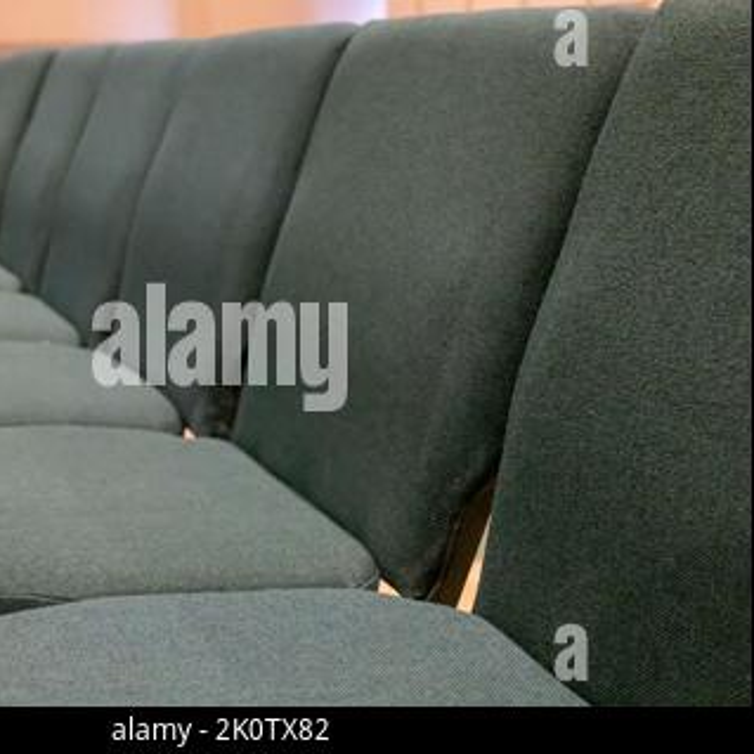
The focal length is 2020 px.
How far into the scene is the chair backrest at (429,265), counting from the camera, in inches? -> I'd estimate 58.0 inches.
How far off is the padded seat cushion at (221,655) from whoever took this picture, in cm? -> Depth: 126.1 centimetres.
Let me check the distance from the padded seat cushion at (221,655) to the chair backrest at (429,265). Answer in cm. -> roughly 36.5 centimetres
